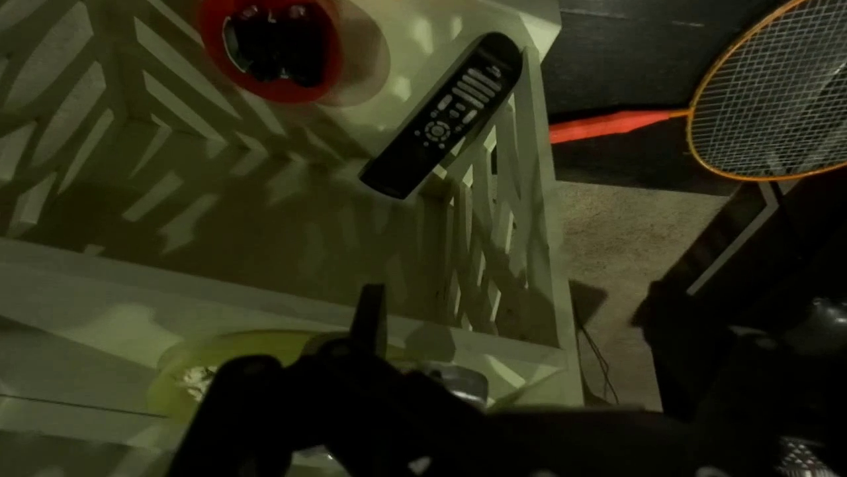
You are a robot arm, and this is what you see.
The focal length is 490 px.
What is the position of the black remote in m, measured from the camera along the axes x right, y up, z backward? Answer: (0.016, 0.123, -0.489)
